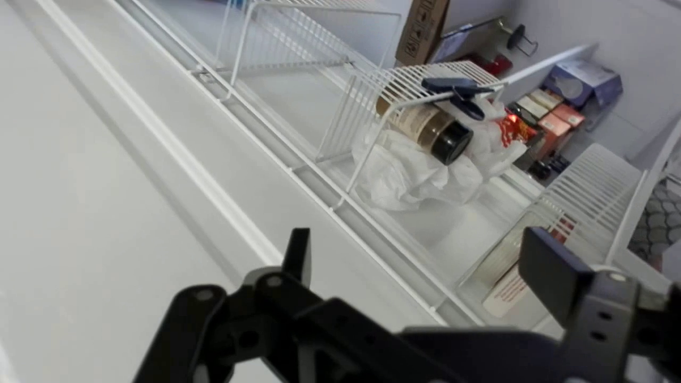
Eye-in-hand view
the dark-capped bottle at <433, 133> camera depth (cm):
39.2
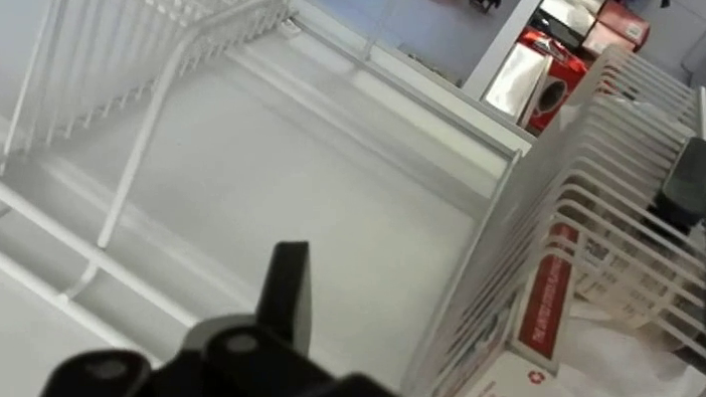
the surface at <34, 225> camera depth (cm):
30.2
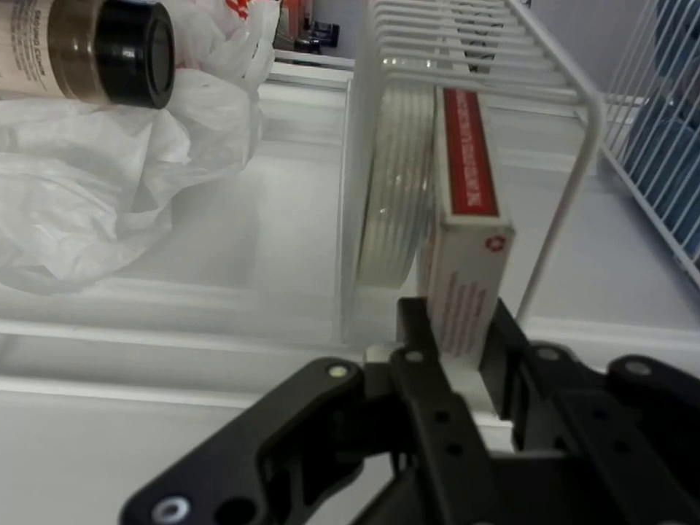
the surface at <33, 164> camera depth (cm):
21.0
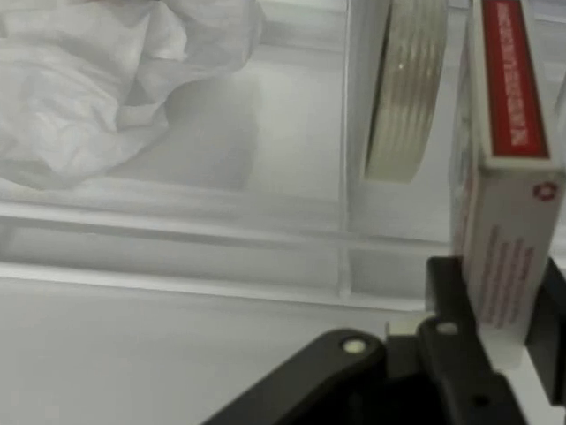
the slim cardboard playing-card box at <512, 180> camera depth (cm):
12.2
